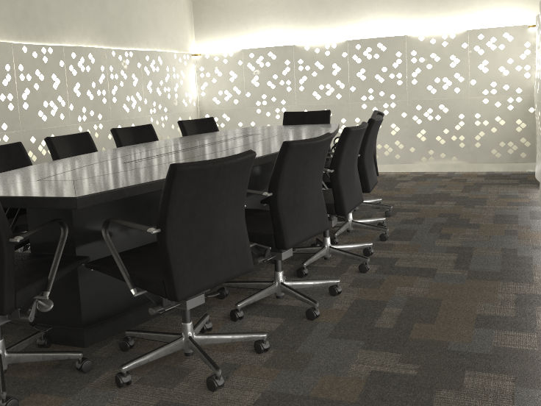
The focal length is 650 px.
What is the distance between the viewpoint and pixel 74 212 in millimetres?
2468

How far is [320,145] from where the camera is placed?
277cm

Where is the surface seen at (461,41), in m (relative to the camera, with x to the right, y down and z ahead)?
(1.87, -1.58, 6.41)

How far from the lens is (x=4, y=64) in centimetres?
460

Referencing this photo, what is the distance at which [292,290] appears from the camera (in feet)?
9.41

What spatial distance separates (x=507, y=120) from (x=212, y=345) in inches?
189

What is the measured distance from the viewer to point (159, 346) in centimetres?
254

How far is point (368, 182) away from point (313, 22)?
11.8ft

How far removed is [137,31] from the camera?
6.38m

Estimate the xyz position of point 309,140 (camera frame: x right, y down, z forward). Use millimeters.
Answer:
(161, -257, 2692)

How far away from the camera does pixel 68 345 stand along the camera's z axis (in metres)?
2.58

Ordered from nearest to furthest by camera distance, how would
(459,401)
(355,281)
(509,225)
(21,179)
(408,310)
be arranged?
(459,401) < (21,179) < (408,310) < (355,281) < (509,225)

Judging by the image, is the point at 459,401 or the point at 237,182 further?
the point at 237,182

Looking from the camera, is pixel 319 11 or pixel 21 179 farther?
pixel 319 11

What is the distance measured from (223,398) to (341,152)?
1.52 m

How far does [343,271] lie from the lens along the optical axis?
344cm

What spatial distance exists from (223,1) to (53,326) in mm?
5514

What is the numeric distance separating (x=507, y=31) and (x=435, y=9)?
75 centimetres

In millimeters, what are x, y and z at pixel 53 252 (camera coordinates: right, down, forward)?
(-852, 195, 2527)

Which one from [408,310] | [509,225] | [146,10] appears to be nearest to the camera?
[408,310]

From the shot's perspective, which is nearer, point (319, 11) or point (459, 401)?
point (459, 401)

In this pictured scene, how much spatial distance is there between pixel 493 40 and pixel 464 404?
5.20 m

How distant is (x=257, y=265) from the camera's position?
3.63m
